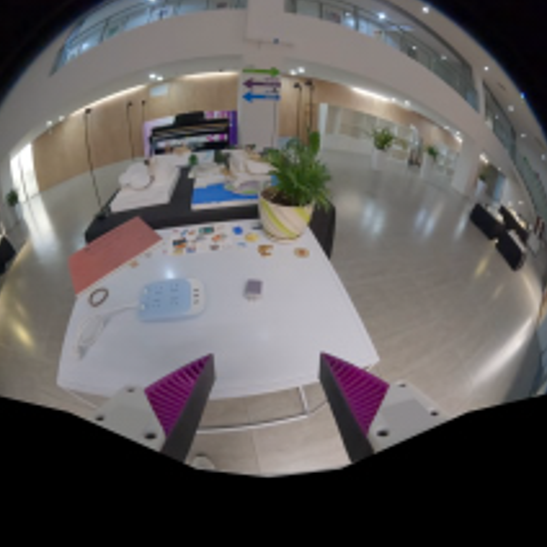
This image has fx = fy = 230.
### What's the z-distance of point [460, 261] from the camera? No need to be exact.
2.3 m.

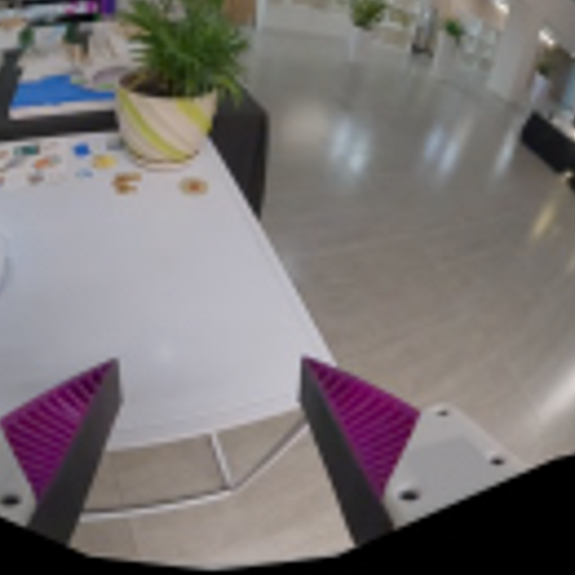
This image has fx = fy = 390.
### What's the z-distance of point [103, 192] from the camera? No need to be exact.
0.6 m.

